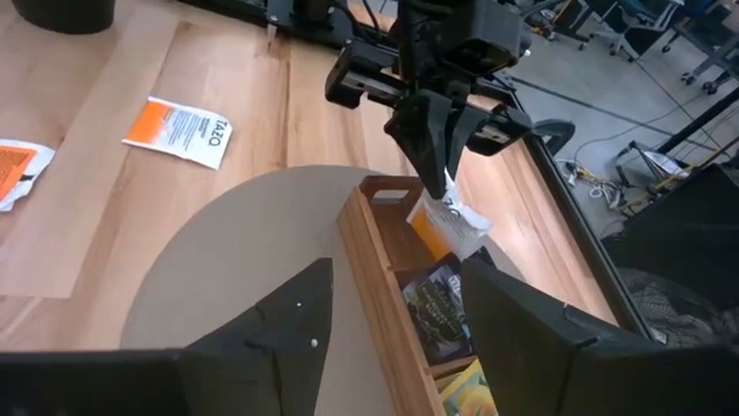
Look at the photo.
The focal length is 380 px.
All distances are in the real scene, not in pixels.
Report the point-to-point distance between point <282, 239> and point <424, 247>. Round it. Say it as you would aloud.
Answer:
fourteen centimetres
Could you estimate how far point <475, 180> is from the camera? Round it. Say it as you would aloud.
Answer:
forty-nine centimetres
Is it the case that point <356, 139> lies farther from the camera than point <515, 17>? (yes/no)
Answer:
yes
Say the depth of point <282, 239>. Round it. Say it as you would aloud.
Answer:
thirty-two centimetres
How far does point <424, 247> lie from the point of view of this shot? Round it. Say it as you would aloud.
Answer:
thirty-seven centimetres
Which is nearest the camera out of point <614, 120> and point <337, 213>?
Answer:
point <337, 213>
